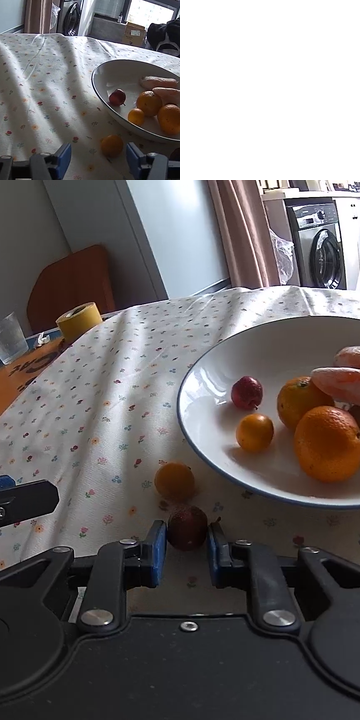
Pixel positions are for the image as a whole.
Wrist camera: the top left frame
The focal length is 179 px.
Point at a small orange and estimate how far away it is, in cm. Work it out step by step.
Location: (111, 146)
Endpoints: (111, 134), (111, 158)
Apparent span = 158 - 134 = 24 px
Actual span ~ 2.6 cm
Distance from the camera = focal length * actual span / apparent span = 179 * 2.6 / 24 = 19.4 cm
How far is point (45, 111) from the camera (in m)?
0.233
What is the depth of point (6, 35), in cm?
43.1
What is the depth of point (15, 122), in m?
0.203
